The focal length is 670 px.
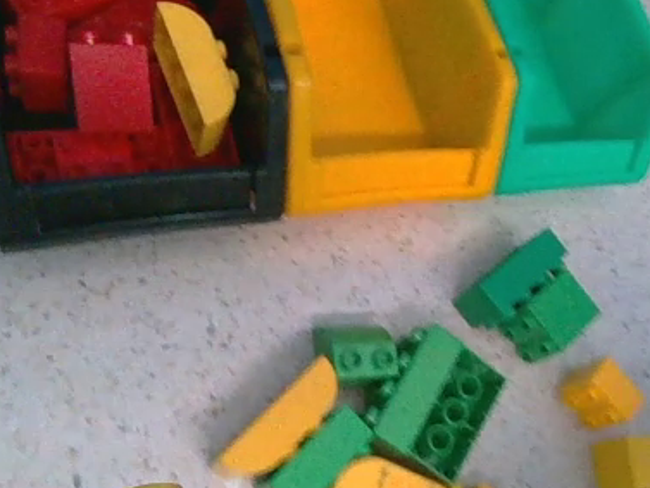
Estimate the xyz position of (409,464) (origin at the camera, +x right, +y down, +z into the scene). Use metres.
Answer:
(0.040, 0.103, 0.306)

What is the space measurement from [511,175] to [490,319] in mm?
81

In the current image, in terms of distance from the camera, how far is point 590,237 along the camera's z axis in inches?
16.45

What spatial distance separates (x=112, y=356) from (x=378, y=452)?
0.414 feet

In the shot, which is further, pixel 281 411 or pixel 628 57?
pixel 628 57

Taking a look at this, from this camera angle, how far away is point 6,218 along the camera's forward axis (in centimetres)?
27.6

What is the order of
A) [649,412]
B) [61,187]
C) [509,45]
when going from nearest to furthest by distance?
[61,187] < [509,45] < [649,412]

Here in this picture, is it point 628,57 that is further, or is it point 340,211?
point 628,57

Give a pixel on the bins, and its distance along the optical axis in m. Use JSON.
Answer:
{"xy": [366, 183], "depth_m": 0.335}

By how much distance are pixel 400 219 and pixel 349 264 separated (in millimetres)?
44

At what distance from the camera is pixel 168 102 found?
33.7cm

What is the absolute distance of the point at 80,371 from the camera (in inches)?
11.78

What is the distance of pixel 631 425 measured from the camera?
14.59 inches

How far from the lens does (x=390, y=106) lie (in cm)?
40.5

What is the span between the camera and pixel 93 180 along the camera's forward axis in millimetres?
289

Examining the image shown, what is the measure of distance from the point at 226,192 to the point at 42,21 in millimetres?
118

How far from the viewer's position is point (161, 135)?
1.083ft

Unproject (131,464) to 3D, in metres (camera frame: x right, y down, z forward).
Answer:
(-0.081, 0.094, 0.289)
